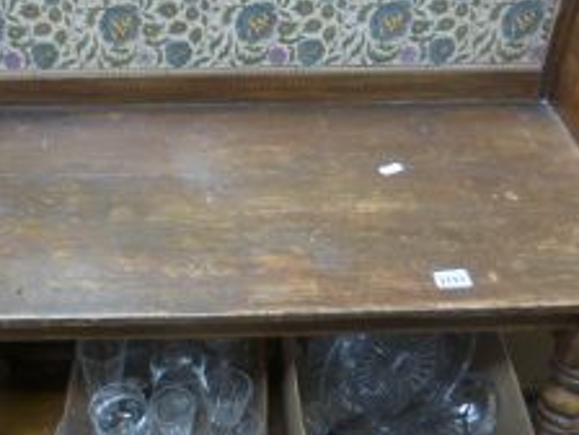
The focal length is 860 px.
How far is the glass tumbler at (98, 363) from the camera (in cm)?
116.7
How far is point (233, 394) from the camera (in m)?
1.15
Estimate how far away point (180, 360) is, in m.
1.17
